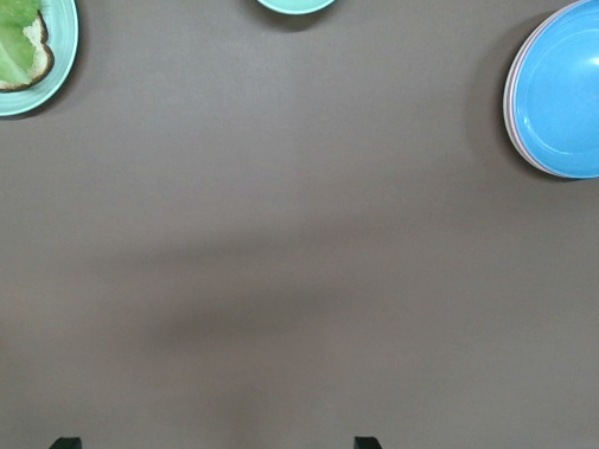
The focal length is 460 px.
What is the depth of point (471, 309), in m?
0.64
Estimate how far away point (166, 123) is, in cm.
54.9
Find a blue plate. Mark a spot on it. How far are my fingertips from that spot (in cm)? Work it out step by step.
Where the fingertips would meet: pixel (219, 447), depth ≈ 16.4 cm
Blue plate: pixel (569, 79), depth ≈ 54.2 cm
Forward = object depth - fingertip depth = 54.2 - 16.4 = 37.8 cm
Right of the fingertips ≈ 39.3 cm
Down from the fingertips ≈ -29.4 cm
Distance = √(forward² + right² + down²) = √(37.8² + 39.3² + (-29.4)²) = 61.9 cm
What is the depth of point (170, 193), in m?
0.57
